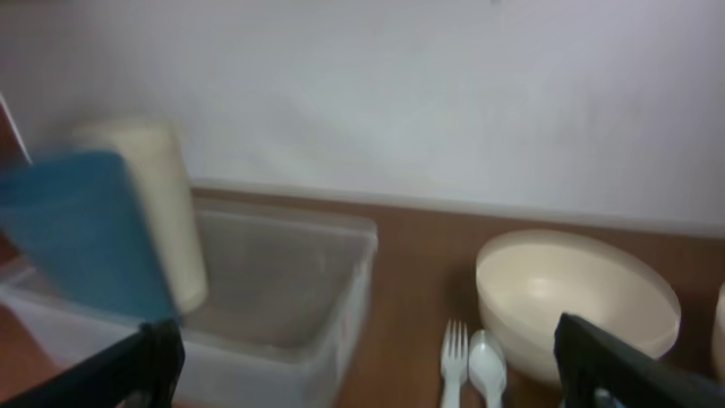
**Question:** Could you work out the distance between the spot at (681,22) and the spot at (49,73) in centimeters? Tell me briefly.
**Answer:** Best guess: 110.7 centimetres.

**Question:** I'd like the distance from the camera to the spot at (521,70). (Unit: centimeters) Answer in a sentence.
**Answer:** That's 52.7 centimetres.

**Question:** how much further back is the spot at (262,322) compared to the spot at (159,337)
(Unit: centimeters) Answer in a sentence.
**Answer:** The spot at (262,322) sits 32.3 centimetres further back.

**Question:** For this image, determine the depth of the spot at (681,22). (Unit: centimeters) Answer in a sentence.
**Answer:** I'd estimate 45.5 centimetres.

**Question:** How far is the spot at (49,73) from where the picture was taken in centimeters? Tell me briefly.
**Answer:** Around 77.2 centimetres.

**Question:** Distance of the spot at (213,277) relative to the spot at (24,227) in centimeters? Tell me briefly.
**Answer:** Close to 23.8 centimetres.

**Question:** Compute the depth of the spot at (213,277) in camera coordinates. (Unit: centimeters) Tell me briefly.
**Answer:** Roughly 47.5 centimetres.

